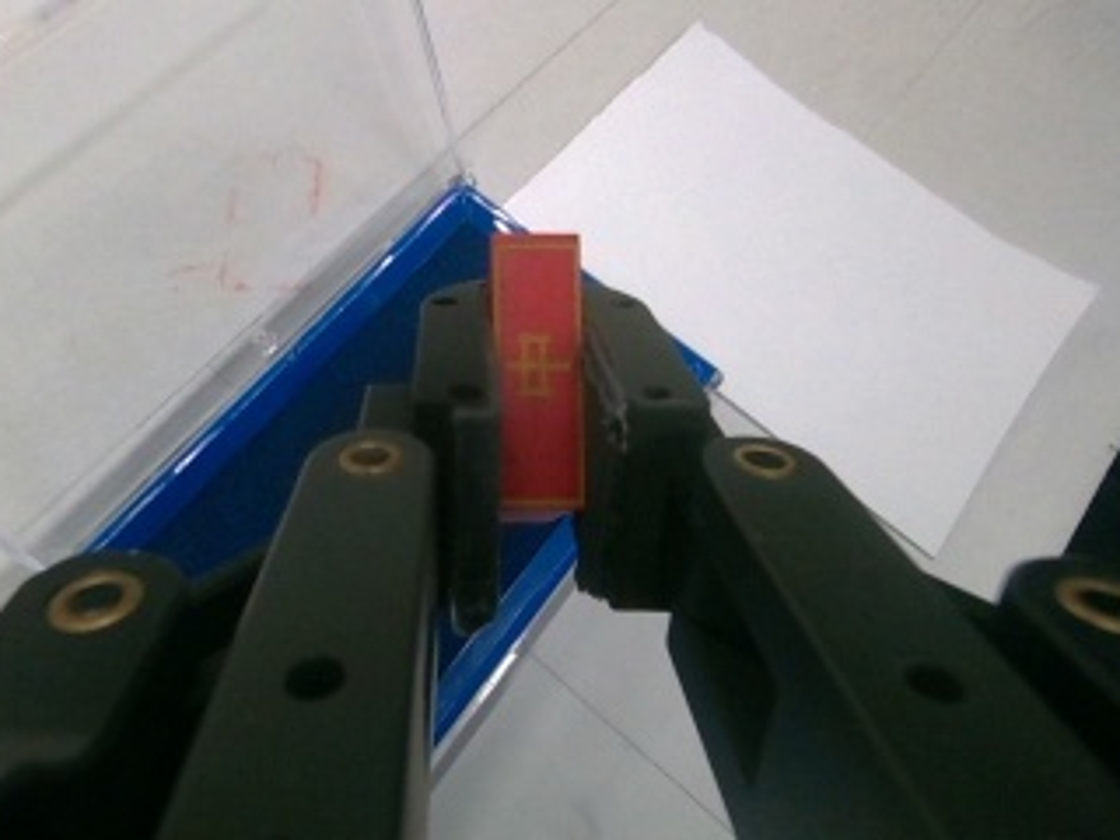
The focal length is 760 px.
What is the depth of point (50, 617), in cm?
6.1
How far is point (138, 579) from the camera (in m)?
0.07
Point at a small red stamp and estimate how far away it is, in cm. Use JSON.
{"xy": [537, 372], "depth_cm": 10.4}
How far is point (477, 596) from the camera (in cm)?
9.2
